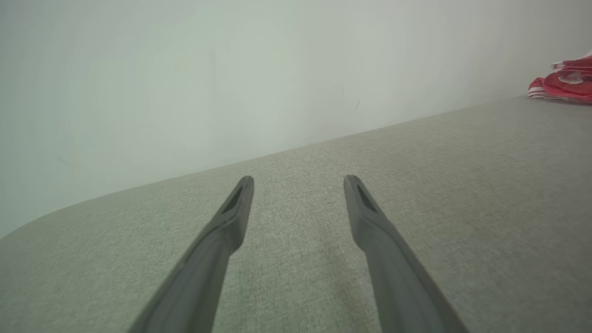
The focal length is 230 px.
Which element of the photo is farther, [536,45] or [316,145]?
[536,45]

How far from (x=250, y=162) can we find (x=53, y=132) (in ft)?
1.331

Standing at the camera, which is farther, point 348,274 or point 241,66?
point 241,66

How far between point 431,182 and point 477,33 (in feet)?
1.715

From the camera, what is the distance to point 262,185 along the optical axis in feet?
0.785

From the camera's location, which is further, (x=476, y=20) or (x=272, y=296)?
(x=476, y=20)

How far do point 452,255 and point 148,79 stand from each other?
1.623 feet

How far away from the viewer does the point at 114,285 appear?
0.156 metres

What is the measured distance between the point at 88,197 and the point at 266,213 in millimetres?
493

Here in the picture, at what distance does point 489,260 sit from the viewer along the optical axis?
128mm

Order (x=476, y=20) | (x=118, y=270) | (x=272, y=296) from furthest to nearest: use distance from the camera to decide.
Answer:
(x=476, y=20), (x=118, y=270), (x=272, y=296)

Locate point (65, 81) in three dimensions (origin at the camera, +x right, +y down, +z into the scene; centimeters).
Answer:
(-39.7, -16.3, 36.7)

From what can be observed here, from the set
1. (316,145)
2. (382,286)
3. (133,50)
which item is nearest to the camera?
(382,286)

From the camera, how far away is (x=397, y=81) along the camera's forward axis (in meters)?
0.495

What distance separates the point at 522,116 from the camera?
0.993 feet

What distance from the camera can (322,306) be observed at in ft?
0.404

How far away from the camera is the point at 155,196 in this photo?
264mm

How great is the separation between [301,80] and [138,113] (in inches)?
12.50

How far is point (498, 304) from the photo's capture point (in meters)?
0.110

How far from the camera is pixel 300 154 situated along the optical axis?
0.298m

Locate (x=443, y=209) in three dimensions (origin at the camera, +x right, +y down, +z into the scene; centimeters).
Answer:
(11.1, 2.5, 16.7)

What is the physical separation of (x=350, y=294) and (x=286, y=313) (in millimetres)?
37

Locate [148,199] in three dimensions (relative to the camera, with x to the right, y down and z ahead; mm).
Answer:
(-174, 28, 261)
